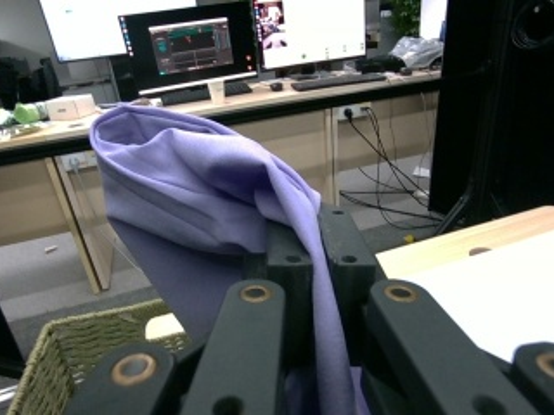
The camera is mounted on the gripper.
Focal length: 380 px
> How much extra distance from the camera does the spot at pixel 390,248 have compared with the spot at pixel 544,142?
53 cm
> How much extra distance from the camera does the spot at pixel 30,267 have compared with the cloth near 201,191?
189 cm
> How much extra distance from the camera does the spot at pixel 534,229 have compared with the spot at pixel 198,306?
54 cm
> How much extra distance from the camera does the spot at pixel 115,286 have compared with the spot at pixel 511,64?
47 cm
